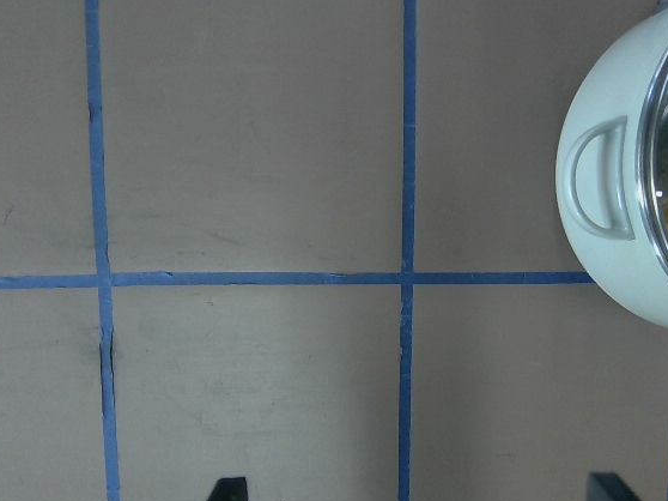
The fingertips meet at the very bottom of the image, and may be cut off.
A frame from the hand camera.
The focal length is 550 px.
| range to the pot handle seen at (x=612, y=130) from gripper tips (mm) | 261 |
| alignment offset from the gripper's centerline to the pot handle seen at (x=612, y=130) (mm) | 131 right / 133 up |
